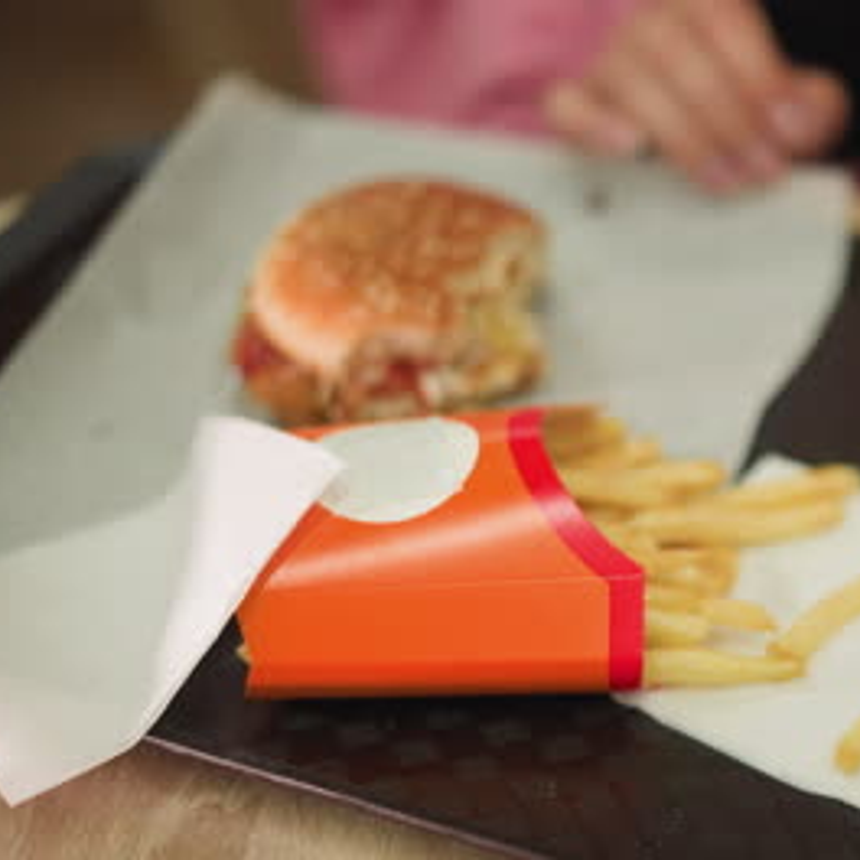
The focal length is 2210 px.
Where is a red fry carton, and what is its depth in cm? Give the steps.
Position in the image: (447, 581)
Edges: (242, 604), (633, 561)
Apparent size = sqrt((633 - 242)**2 + (604 - 561)**2) = 393 px
Real size ~ 9.8 cm
Distance = focal length * real size / apparent size = 2210 * 9.8 / 393 = 55.1 cm
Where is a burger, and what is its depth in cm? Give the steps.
Position in the image: (392, 304)
Edges: (232, 350), (545, 262)
Apparent size = sqrt((545 - 232)**2 + (350 - 262)**2) = 325 px
Real size ~ 10.1 cm
Distance = focal length * real size / apparent size = 2210 * 10.1 / 325 = 68.7 cm
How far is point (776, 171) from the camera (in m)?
0.779
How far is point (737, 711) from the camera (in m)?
0.557
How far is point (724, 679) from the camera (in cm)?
55.6
